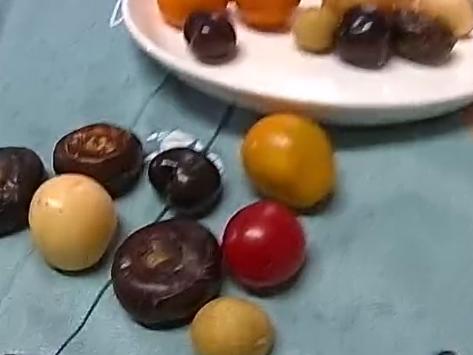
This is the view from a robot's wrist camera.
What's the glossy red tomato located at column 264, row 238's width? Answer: 1.2in
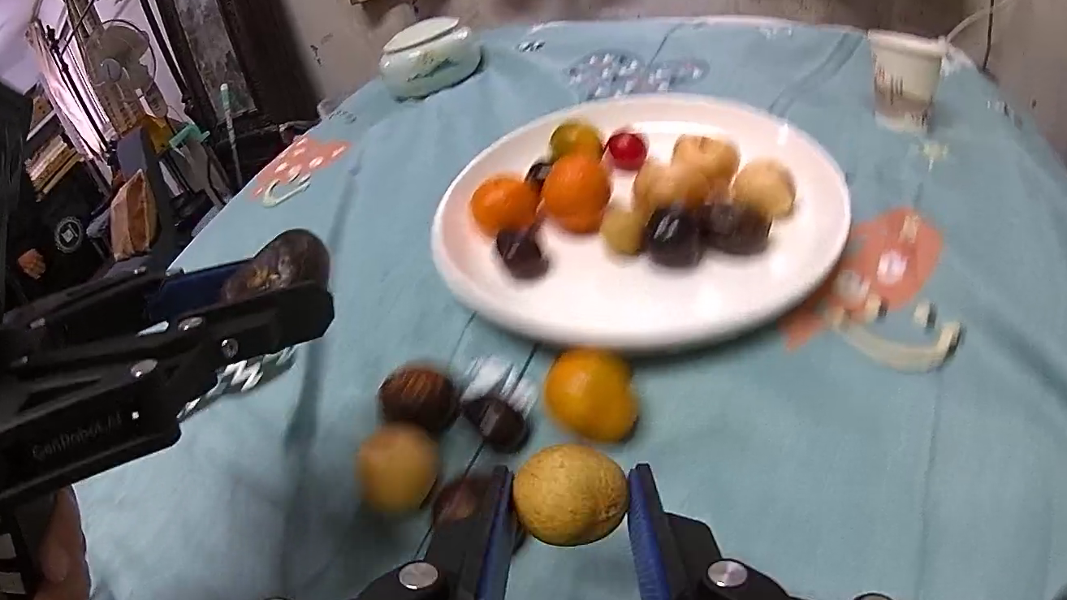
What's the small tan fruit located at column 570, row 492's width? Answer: 1.0in
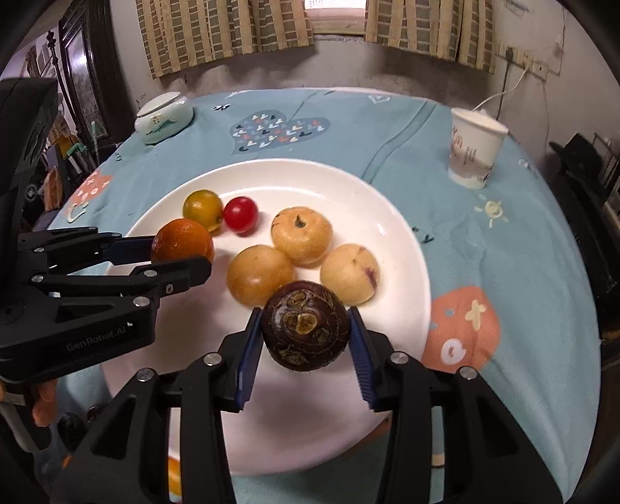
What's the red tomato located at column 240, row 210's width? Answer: 1.2in
